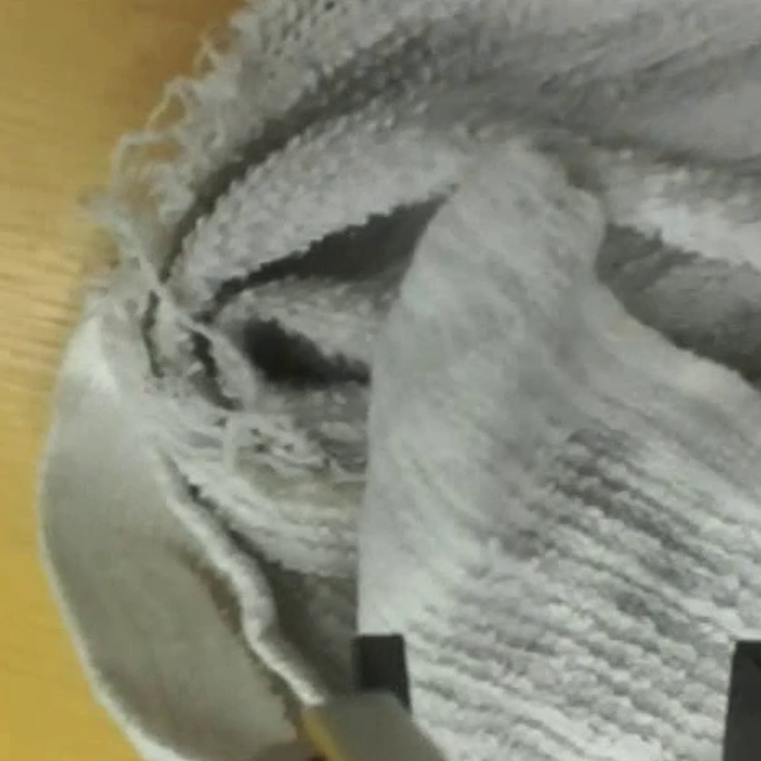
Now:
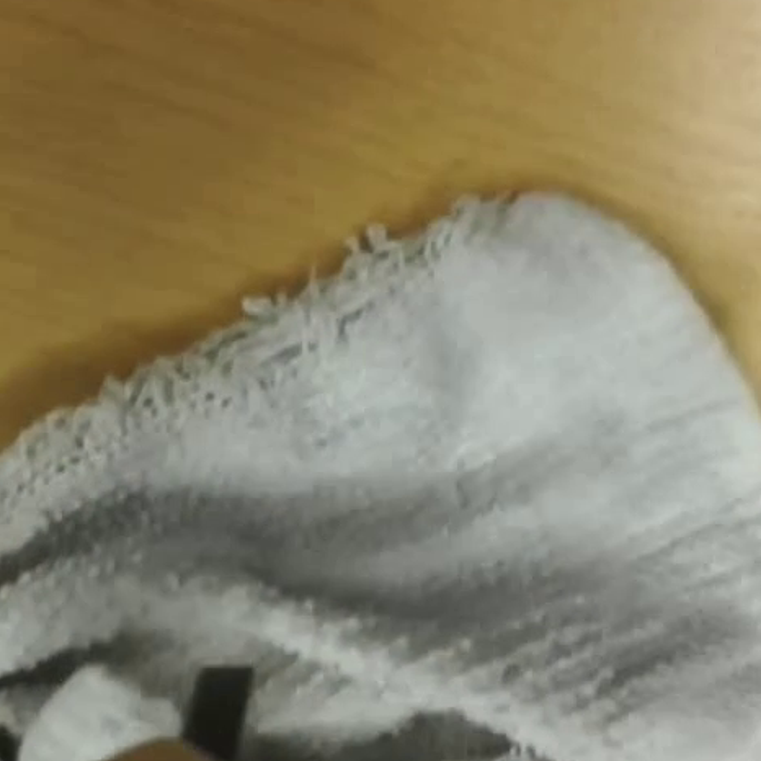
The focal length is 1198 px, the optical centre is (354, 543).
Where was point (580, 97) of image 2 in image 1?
out of view
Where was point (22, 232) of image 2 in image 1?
out of view
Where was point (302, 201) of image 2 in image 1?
out of view
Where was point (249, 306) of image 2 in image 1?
out of view
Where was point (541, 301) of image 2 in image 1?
out of view
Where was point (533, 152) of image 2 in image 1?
out of view
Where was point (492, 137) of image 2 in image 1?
out of view
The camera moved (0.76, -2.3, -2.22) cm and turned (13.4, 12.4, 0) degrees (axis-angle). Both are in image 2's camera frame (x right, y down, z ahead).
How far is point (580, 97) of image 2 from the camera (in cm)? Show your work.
In image 1: out of view, so can't triangulate
Estimated depth ≈ 18.7 cm
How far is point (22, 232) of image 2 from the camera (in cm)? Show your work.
In image 1: out of view, so can't triangulate
Estimated depth ≈ 19.7 cm
